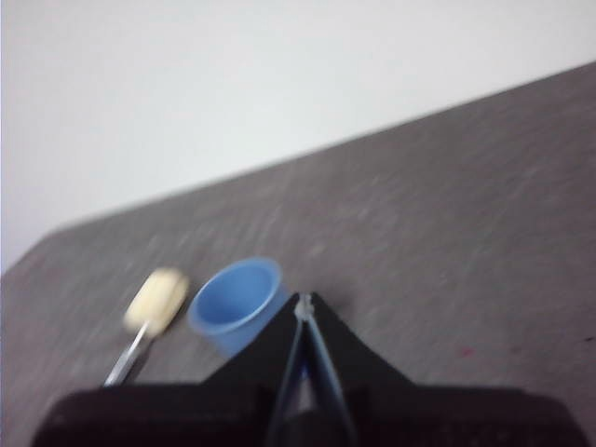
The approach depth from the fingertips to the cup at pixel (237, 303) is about nine inches.
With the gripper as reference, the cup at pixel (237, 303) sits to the left.
